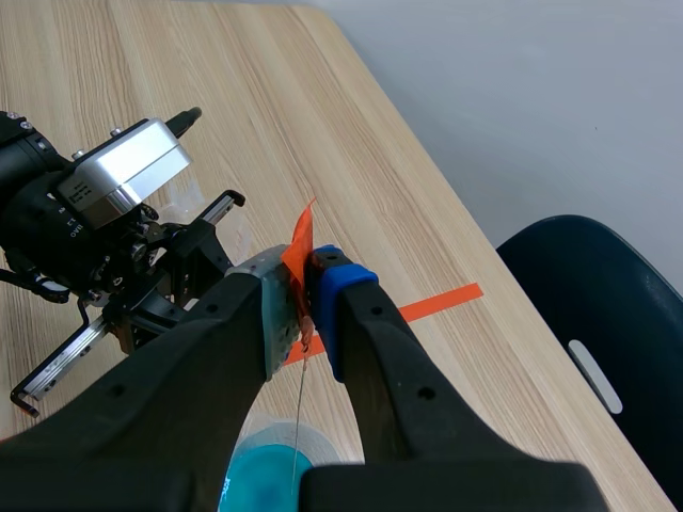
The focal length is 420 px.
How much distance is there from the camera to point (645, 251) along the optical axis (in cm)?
107.8

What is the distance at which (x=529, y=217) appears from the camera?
1.144 m

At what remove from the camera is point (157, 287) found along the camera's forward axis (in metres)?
0.226

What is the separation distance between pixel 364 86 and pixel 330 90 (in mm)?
67

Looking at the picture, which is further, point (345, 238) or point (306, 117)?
point (306, 117)

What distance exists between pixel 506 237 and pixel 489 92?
1.566 ft

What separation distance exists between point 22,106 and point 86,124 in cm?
7.6

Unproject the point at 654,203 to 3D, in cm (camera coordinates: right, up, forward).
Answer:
(72.3, 11.9, 97.1)

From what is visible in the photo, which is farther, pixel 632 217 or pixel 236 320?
pixel 632 217

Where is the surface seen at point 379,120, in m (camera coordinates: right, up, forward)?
(0.051, 0.219, 0.682)

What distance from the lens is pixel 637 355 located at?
0.531m

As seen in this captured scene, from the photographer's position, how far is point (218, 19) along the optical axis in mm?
716

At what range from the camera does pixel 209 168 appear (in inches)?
21.22

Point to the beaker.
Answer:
(267, 469)

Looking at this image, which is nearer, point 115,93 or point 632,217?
point 115,93

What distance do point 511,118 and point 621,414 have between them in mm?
646

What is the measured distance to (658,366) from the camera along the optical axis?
511mm

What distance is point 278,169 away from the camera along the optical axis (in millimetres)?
568
